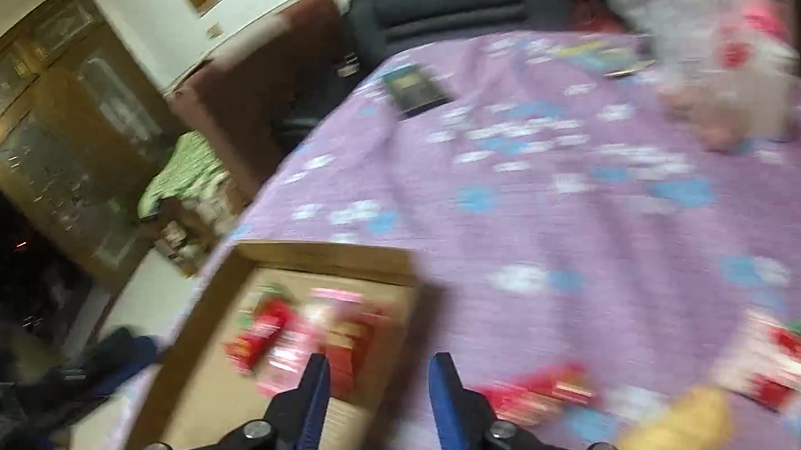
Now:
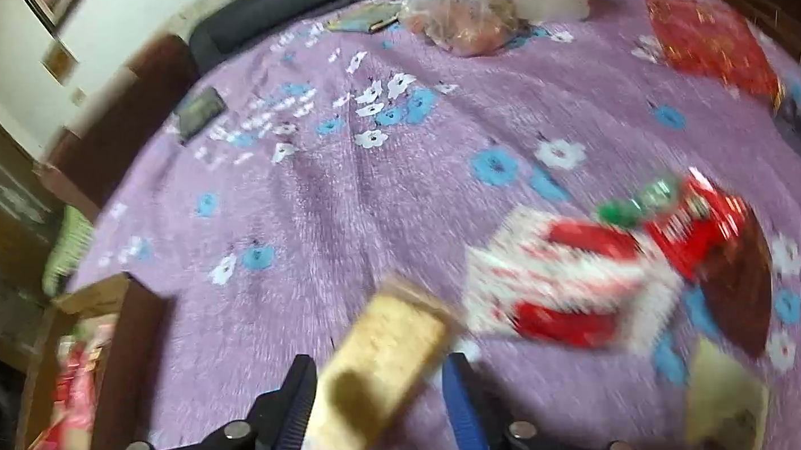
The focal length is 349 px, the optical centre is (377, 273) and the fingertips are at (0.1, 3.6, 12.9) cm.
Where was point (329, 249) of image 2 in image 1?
[644, 297]
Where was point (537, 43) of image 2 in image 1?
[756, 158]
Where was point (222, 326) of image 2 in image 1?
[531, 337]
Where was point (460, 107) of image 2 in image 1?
[725, 207]
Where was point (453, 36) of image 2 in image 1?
[705, 129]
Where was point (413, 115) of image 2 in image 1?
[696, 198]
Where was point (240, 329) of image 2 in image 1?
[560, 347]
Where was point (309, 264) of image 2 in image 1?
[625, 304]
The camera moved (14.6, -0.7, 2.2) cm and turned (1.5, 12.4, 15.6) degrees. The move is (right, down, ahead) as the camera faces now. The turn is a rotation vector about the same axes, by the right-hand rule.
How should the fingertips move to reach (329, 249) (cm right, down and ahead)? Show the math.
Match in image 1: (644, 297)
Lens distortion: too large to triangulate
Depth ≈ 17.8 cm
Right of the camera = (x - centre x) × depth / focal length = (329 - 377) × 17.8 / 349 = -2.4 cm
Down from the camera = (y - centre y) × depth / focal length = (249 - 273) × 17.8 / 349 = -1.2 cm
Offset = (right, down, depth) - fingertips = (-2.4, -1.2, 17.8) - (0.1, 3.6, 12.9) = (-2.5, -4.8, 4.9) cm
Between the fingers? no
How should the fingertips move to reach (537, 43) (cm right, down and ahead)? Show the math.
Match in image 1: (756, 158)
Lens distortion: too large to triangulate
Depth ≈ 21.0 cm
Right of the camera ≈ 12.7 cm
Down from the camera ≈ -18.2 cm
Offset = (right, down, depth) - fingertips = (12.7, -18.2, 21.0) - (0.1, 3.6, 12.9) = (12.6, -21.8, 8.1) cm
Between the fingers? no
